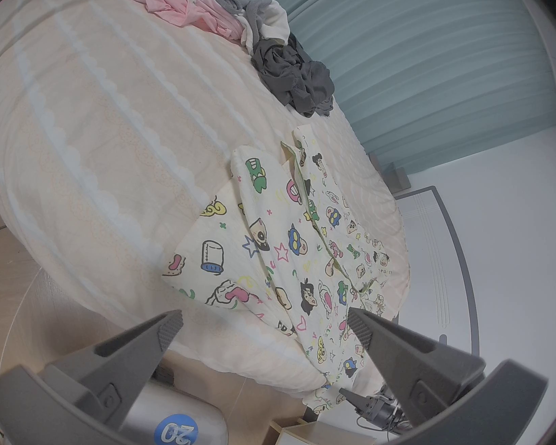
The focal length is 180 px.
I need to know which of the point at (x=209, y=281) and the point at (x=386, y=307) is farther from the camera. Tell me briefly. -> The point at (x=386, y=307), I'd say.
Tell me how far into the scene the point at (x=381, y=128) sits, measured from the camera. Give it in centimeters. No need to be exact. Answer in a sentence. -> That's 134 cm.
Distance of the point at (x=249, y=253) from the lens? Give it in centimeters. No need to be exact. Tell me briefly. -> Close to 20 cm.
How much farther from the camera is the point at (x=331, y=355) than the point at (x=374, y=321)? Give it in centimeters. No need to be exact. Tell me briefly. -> 22 cm farther.
